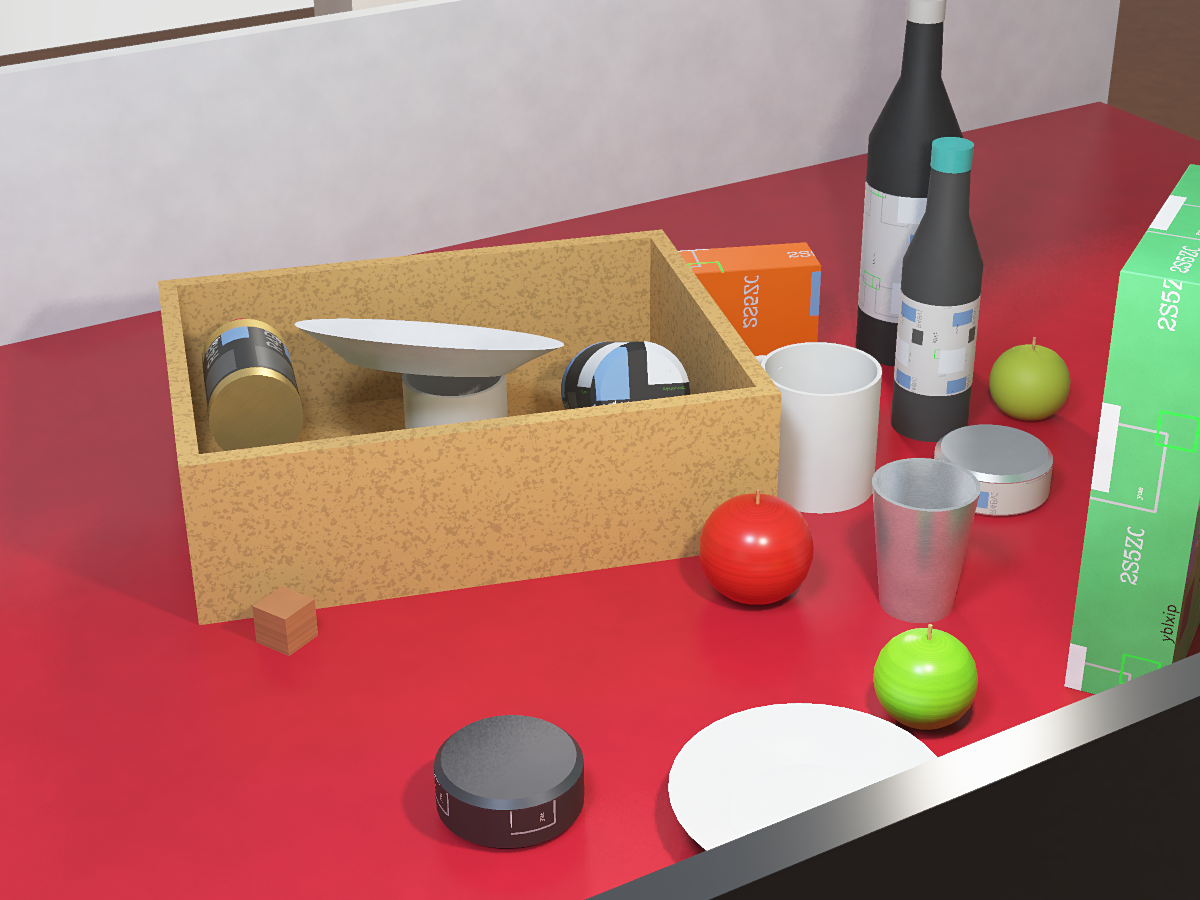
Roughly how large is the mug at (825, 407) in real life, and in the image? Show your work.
Physical size ≈ 12.9 cm
Edge pixels: (815, 342), (841, 510)
Size in pixels = √((841 - 815)² + (510 - 342)²) = 170 px
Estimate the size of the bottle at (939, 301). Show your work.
Physical size ≈ 23.6 cm
Edge pixels: (928, 441), (953, 137)
Size in pixels = √((953 - 928)² + (441 - 137)²) = 305 px
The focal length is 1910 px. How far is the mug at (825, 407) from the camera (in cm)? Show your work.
Depth = focal length × physical size / size in pixels = 1910 × 12.9 / 170 = 144.9 cm
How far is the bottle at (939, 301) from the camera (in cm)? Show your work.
Depth = focal length × physical size / size in pixels = 1910 × 23.6 / 305 = 147.8 cm
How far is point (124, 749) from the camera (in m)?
1.145
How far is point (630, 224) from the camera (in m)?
1.868
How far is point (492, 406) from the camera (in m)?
1.377
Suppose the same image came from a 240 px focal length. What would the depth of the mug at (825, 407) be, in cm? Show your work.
Depth = focal length × physical size / size in pixels = 240 × 12.9 / 170 = 18.2 cm
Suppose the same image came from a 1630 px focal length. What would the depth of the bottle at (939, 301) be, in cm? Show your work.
Depth = focal length × physical size / size in pixels = 1630 × 23.6 / 305 = 126.1 cm
